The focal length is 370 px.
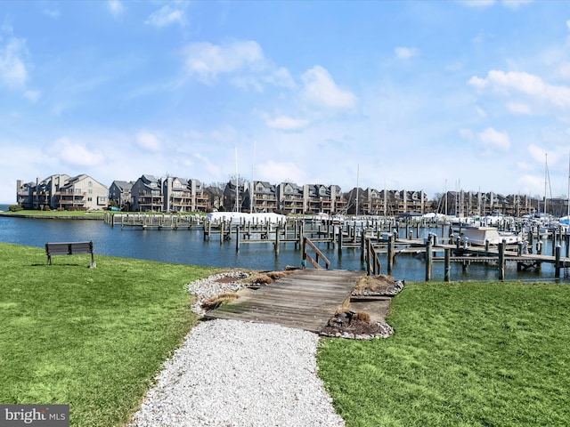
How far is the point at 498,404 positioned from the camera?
659 cm

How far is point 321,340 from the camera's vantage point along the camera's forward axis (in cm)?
944

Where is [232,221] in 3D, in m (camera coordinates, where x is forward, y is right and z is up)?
(69.25, -9.80, -1.59)

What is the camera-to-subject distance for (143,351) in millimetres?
8266

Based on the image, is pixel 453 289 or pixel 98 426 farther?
pixel 453 289

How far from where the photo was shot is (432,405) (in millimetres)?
6480

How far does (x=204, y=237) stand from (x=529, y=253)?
3930 centimetres

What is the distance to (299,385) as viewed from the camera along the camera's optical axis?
6.85m

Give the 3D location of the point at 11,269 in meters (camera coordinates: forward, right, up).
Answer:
(15.72, -11.70, -2.38)

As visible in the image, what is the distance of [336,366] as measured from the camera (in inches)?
310

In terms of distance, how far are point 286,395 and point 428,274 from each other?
50.0 ft

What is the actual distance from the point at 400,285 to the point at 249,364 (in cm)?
1008

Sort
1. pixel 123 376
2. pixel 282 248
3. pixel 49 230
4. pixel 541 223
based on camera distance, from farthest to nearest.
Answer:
pixel 541 223 → pixel 49 230 → pixel 282 248 → pixel 123 376

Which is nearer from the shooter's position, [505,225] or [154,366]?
[154,366]

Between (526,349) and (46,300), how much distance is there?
45.2ft

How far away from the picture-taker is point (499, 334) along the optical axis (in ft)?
33.6

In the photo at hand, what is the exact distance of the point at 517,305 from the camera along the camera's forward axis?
41.4 feet

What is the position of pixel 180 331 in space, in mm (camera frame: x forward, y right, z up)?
(9828, -2795, -3152)

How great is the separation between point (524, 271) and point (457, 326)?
23.5 meters

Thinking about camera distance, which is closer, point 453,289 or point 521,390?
point 521,390

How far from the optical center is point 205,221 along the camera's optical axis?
187 feet

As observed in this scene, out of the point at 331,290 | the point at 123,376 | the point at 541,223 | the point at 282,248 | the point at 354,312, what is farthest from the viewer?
the point at 541,223

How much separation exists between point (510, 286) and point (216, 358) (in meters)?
13.0
